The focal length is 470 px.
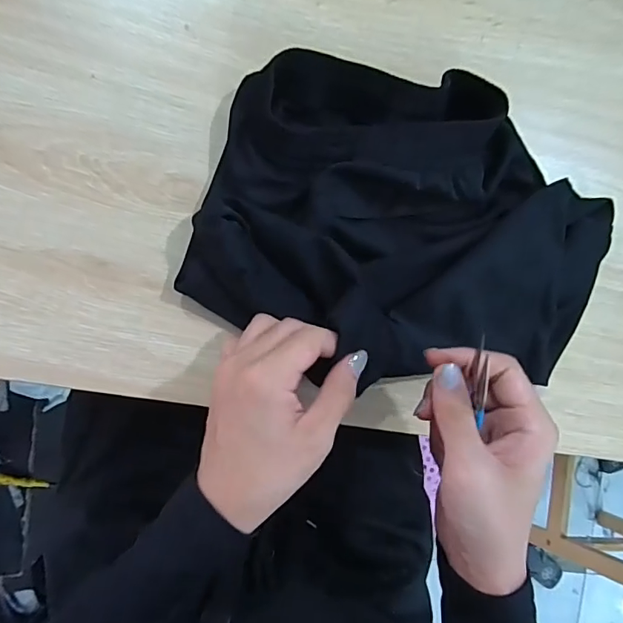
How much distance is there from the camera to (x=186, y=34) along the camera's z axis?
1.286 ft

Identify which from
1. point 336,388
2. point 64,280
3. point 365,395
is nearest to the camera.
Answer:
point 336,388

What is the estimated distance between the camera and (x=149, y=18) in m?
0.388

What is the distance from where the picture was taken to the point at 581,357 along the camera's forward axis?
1.425 feet

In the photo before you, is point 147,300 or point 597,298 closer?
point 147,300

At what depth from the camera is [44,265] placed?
37.1 centimetres

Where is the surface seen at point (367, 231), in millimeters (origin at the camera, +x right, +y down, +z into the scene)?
(44, -62, 373)

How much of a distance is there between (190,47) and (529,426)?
1.244ft

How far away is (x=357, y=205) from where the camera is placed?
37.2 centimetres

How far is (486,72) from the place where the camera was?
41.9cm

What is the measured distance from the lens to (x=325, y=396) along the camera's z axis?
0.308 m

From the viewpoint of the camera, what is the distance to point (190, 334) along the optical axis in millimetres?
386

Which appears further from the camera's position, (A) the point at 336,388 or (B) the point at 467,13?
(B) the point at 467,13

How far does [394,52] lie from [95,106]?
25.0 cm

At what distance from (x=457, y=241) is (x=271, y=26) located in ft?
0.763

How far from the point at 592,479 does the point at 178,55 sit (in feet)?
4.883

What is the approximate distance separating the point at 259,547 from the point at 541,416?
0.272 m

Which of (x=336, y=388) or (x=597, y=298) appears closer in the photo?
(x=336, y=388)

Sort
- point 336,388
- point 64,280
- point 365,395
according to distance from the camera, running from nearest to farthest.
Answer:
point 336,388 → point 64,280 → point 365,395

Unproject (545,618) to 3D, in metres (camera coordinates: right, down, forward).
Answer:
(0.675, 0.885, 1.306)

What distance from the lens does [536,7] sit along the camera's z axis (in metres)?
0.431

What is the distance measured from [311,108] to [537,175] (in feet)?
0.673

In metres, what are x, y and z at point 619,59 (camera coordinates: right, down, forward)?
(0.282, -0.229, 0.438)
